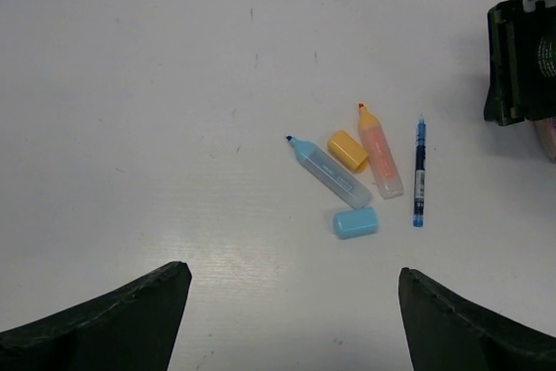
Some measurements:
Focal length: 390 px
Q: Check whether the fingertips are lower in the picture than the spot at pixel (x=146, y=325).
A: No.
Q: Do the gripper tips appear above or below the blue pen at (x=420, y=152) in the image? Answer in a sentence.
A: In the image, the gripper tips are below the blue pen at (x=420, y=152).
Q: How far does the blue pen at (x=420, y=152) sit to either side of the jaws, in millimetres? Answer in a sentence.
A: The left/right gap between the gripper fingers and the blue pen at (x=420, y=152) measures 121 millimetres right.
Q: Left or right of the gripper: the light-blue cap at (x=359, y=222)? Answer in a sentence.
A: With the gripper as reference, the light-blue cap at (x=359, y=222) sits to the right.
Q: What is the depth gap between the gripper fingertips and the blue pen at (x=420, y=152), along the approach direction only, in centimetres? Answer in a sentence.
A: Looking down the gripper's axis, the fingertips are behind the blue pen at (x=420, y=152) by 24 centimetres.
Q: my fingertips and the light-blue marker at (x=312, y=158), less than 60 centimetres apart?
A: Yes
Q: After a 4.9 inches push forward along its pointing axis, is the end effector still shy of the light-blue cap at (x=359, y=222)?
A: Yes
